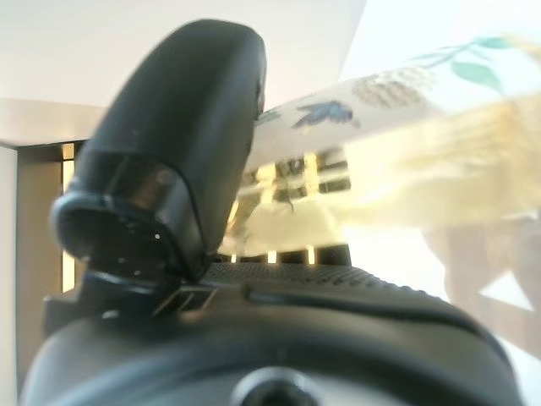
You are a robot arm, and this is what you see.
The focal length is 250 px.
Need depth of point (143, 286) from the camera. Round it.
=> 5 centimetres
Range to point (92, 197)? Round it.
=> 4 centimetres
If I'm looking through this camera, how far away is point (129, 206)? Round it.
=> 4 centimetres
